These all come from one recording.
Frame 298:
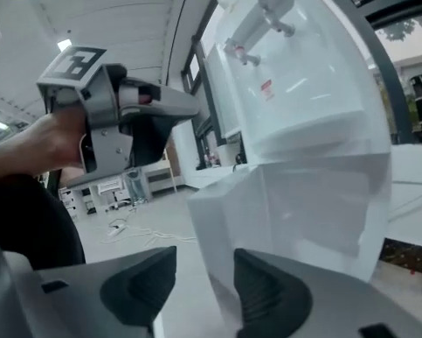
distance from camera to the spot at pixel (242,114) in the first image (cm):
33
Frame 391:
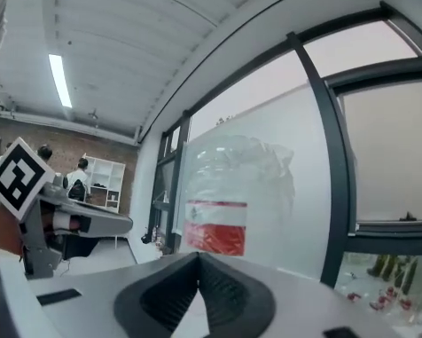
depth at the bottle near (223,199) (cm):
24
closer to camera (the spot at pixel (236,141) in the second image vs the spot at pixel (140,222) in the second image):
spot at pixel (236,141) in the second image
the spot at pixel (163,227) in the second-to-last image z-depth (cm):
101
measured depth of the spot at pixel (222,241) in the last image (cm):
22
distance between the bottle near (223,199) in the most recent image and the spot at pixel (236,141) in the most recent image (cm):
13
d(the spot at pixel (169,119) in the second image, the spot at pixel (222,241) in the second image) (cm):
252
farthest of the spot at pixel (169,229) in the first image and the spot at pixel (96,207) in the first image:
spot at pixel (96,207) in the first image
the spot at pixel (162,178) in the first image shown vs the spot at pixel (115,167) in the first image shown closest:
spot at pixel (115,167) in the first image shown
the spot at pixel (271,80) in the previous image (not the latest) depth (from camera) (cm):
25
